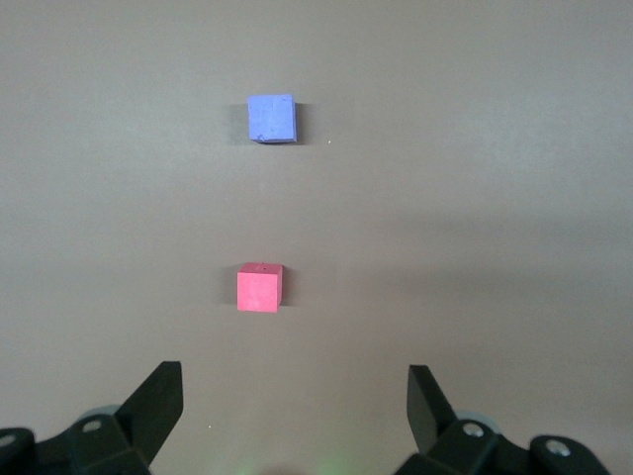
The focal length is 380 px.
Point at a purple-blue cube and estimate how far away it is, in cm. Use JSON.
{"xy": [271, 120], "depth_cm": 52.5}
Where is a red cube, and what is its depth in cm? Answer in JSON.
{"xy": [261, 287], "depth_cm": 57.0}
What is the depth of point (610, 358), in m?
0.643
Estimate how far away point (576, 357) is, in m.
0.644
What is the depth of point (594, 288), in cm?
62.1
